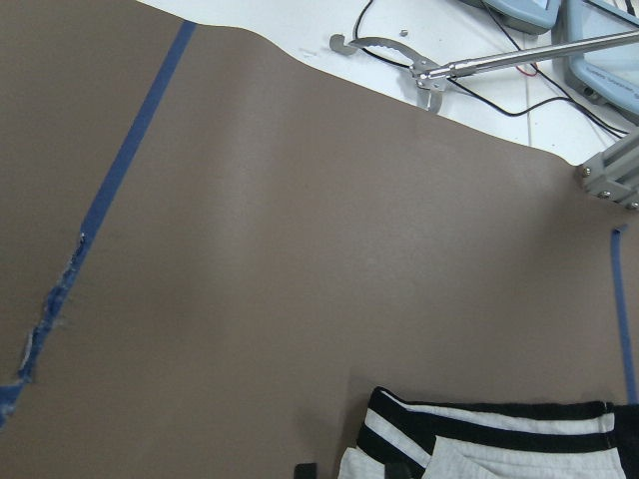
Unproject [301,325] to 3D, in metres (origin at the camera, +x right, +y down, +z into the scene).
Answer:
(-0.012, 0.052, 0.289)

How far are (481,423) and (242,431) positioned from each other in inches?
5.91

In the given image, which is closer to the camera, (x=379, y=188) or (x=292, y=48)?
(x=379, y=188)

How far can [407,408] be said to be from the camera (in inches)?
11.22

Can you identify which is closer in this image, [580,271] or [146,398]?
[146,398]

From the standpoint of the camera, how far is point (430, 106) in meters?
0.57

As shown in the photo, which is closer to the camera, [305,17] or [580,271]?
[580,271]

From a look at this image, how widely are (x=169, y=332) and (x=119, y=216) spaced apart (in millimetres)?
80

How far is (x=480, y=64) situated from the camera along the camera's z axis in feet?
2.02

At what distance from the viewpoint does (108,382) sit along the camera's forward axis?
24.4cm

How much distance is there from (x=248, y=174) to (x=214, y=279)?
0.08m

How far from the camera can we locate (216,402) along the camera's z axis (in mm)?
256

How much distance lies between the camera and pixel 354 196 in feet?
1.13

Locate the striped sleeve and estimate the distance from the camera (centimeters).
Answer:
[478, 438], 28.7 centimeters

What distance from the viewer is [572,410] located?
1.054 ft

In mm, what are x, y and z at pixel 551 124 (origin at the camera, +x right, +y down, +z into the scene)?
(314, -161, 630)

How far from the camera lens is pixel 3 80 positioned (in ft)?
0.98

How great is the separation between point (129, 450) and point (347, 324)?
142 mm
